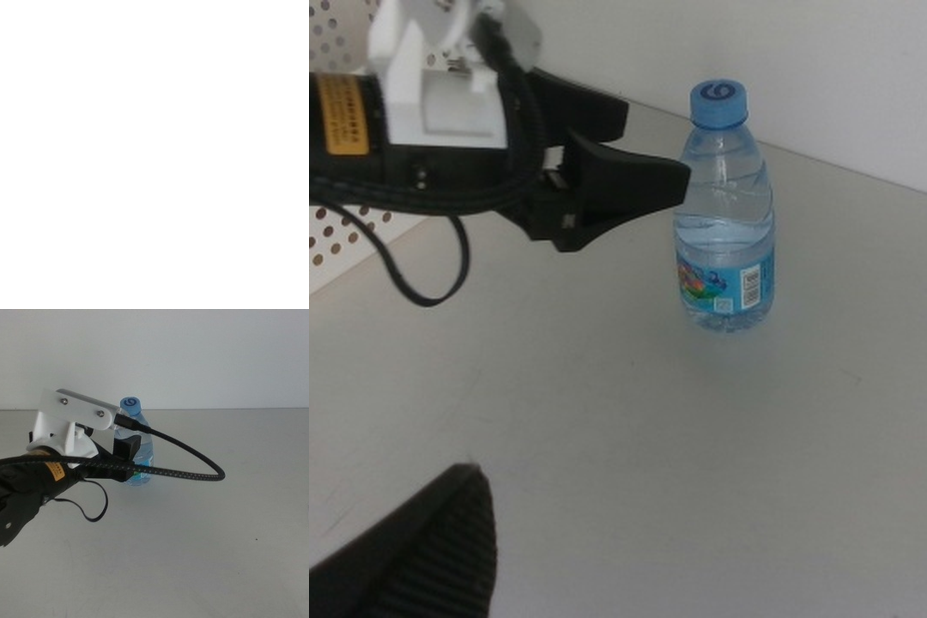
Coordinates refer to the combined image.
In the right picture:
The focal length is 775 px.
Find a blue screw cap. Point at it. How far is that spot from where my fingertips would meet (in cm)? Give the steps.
Where the fingertips would meet: at (728, 515), depth ≈ 11.9 cm
Blue screw cap: at (719, 107), depth ≈ 42.5 cm
Ahead = object depth - fingertip depth = 42.5 - 11.9 = 30.6 cm
Right of the fingertips ≈ 1.2 cm
Down from the fingertips ≈ -14.1 cm
Total distance = √(ahead² + right² + down²) = √(30.6² + 1.2² + (-14.1)²) = 33.7 cm
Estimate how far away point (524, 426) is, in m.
0.479
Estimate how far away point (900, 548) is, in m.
0.406
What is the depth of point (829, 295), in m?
0.556
